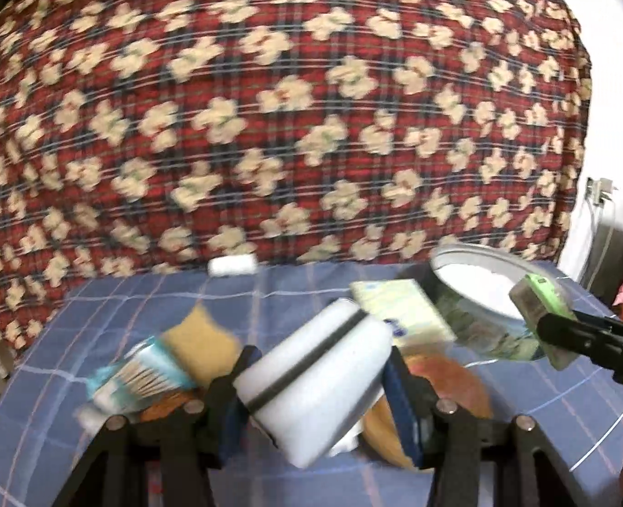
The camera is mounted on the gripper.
The point at (87, 308) lies at roughly 0.347 m from the camera.
Of the point at (498, 413) and the point at (130, 282), nearest the camera position is the point at (498, 413).
Of the point at (470, 221) and the point at (432, 75), the lower depth value goes to the point at (432, 75).
